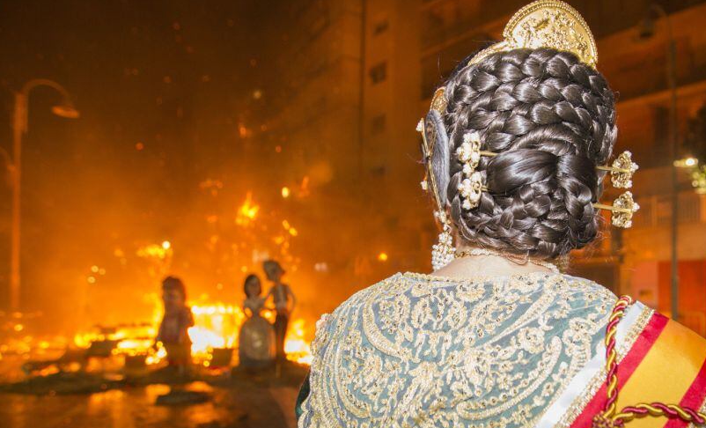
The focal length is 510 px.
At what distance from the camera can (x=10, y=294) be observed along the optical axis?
18.8 m

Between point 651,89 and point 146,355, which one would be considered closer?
point 146,355

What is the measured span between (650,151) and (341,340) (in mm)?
20715

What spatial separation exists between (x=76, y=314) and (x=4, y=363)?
10.6 metres

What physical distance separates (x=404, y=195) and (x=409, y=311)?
920 inches

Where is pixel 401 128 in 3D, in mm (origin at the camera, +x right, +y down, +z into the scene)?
(2773, -4816, 28550)

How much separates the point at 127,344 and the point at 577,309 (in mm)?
14708

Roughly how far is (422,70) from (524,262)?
28438mm

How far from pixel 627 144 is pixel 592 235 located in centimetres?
2047

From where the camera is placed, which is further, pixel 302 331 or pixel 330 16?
pixel 330 16

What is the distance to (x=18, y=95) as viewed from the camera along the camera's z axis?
14576 mm

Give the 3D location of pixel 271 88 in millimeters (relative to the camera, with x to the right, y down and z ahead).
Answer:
(-6031, -9458, 39150)

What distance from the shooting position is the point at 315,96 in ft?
112

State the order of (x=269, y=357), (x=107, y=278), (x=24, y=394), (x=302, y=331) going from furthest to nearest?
(x=107, y=278)
(x=302, y=331)
(x=269, y=357)
(x=24, y=394)

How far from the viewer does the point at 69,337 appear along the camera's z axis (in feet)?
55.9

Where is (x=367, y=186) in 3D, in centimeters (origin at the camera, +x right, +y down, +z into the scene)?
(81, -147, 2701)

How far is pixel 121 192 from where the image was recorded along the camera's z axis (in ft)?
99.2

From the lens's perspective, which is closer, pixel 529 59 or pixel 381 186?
pixel 529 59

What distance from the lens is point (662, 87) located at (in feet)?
60.0

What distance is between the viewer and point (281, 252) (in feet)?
95.0

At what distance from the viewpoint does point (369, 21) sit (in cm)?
3104

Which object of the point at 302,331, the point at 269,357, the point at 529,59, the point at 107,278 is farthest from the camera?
the point at 107,278

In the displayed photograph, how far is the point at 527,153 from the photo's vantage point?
1.09 m
